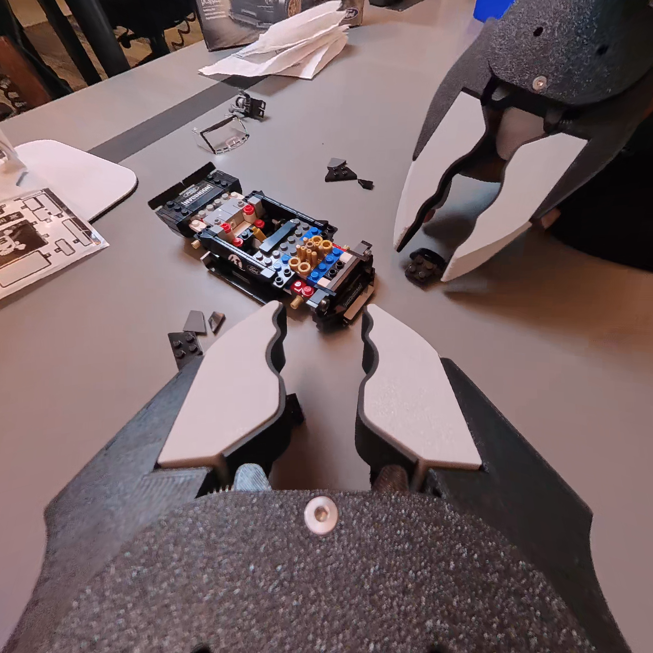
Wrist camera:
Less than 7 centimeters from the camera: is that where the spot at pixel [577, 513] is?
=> No.
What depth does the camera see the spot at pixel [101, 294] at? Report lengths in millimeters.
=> 200 millimeters.
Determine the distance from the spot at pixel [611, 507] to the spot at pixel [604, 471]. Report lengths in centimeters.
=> 1.6 centimeters.
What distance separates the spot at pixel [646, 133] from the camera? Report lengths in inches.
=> 8.2 inches.
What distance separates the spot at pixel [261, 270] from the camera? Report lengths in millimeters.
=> 176 millimeters.
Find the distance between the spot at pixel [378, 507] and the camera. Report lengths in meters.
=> 0.050 meters.
